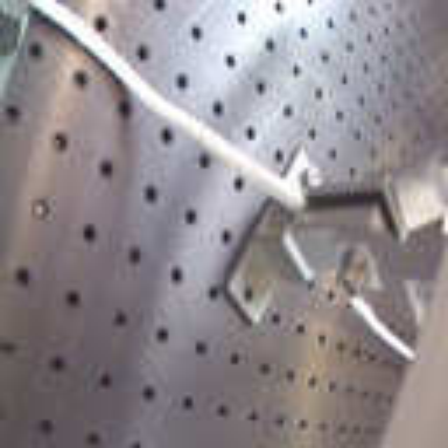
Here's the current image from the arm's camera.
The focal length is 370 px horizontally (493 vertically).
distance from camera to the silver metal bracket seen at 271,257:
0.211 metres.
